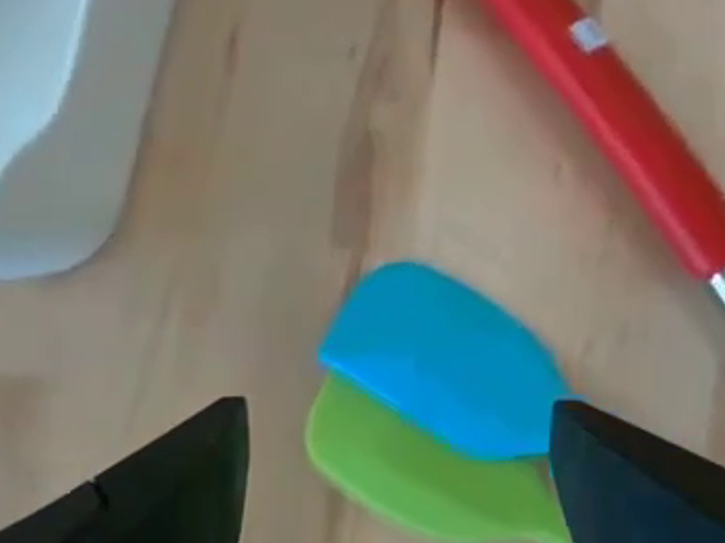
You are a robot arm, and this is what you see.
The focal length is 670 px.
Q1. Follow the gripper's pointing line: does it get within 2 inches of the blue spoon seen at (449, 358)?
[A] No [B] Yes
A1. B

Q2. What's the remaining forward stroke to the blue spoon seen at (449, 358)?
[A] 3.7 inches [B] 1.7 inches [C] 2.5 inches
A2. C

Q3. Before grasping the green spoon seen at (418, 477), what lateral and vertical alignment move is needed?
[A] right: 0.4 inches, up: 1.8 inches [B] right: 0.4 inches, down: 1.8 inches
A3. B

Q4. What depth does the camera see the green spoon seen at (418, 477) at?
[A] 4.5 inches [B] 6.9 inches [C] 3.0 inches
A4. B

